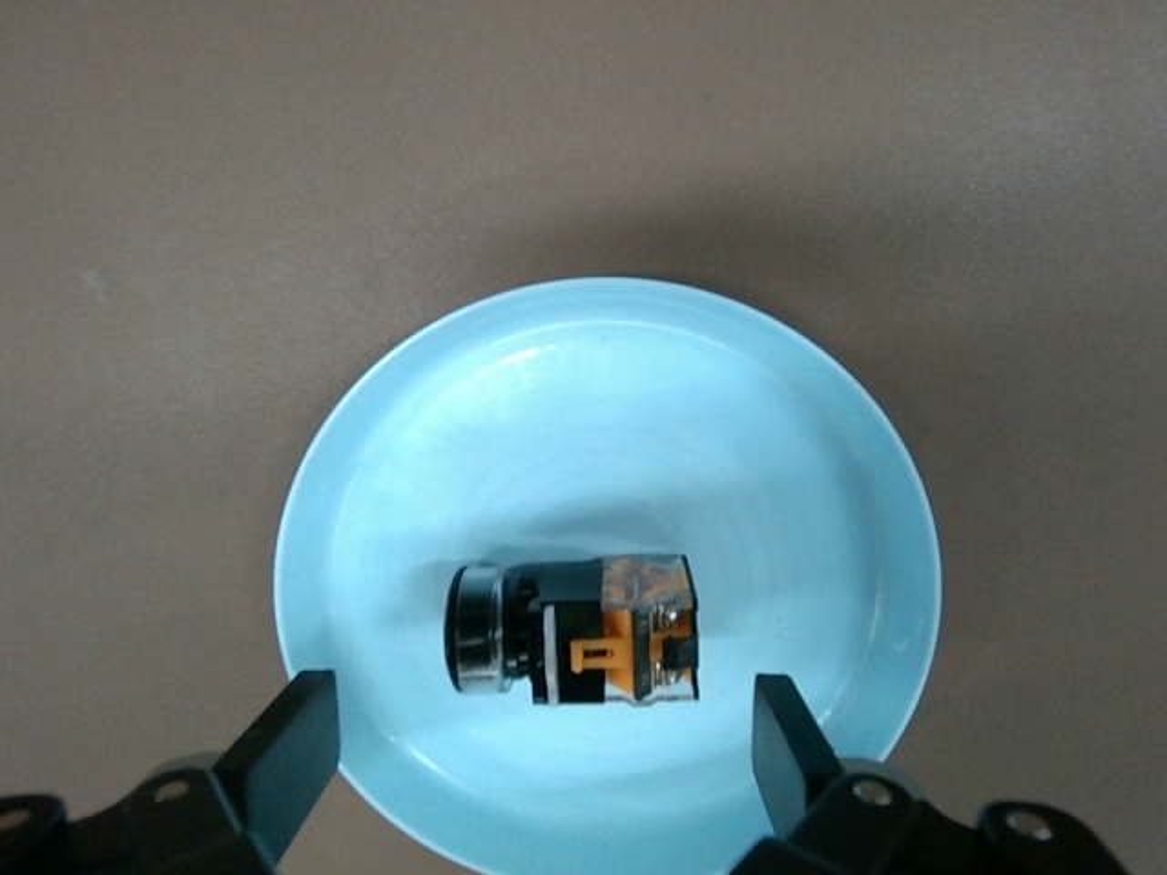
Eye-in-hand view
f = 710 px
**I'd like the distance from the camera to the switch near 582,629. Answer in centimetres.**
18.0 centimetres.

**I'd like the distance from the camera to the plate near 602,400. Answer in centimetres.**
19.5 centimetres.

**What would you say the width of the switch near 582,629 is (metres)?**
0.038 metres.

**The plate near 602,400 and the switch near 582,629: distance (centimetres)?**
6.1 centimetres.

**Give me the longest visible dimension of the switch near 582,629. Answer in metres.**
0.065 metres.

